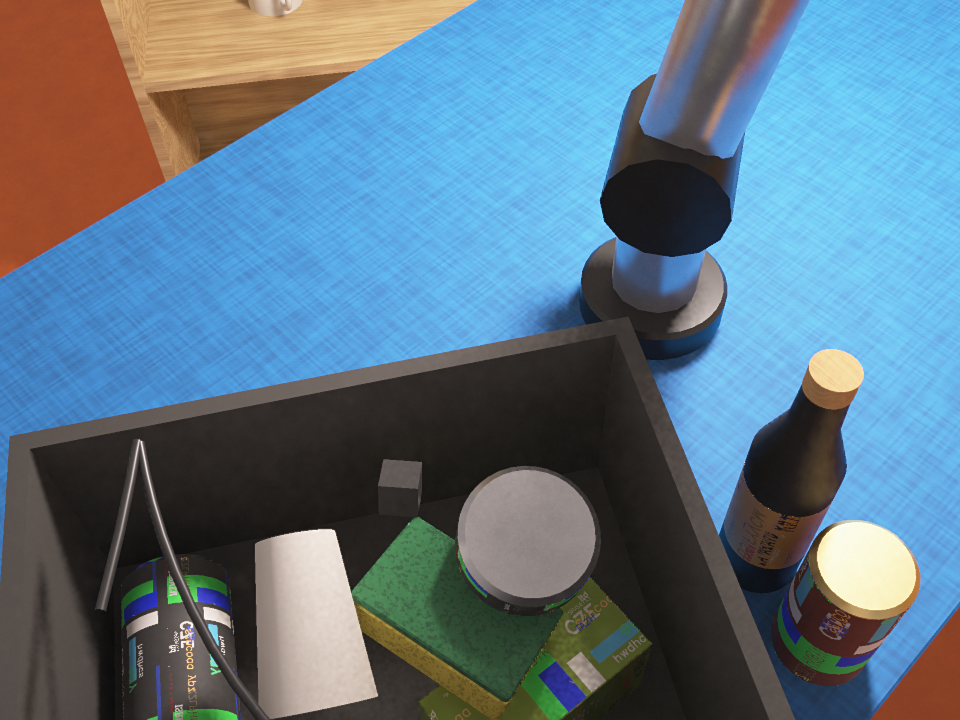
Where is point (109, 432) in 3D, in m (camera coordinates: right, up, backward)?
(-0.229, -0.045, -0.628)

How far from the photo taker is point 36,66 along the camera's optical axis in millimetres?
2551

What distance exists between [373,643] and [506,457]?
0.164 meters

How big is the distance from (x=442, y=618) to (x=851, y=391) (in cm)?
26.6

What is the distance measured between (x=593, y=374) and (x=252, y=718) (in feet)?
1.077

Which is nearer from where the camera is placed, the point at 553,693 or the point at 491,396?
the point at 553,693

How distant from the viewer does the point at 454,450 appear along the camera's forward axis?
2.404ft

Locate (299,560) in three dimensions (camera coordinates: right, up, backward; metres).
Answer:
(-0.101, -0.112, -0.569)

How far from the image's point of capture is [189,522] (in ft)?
2.389

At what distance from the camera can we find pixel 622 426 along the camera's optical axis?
2.284 feet

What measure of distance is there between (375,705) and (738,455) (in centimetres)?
34.0

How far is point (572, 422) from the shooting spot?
2.425 feet

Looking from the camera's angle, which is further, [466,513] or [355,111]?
[355,111]

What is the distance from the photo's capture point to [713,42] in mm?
641

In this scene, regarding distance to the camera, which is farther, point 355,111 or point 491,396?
point 355,111

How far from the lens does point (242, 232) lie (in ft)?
3.177

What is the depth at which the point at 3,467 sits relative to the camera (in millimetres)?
815
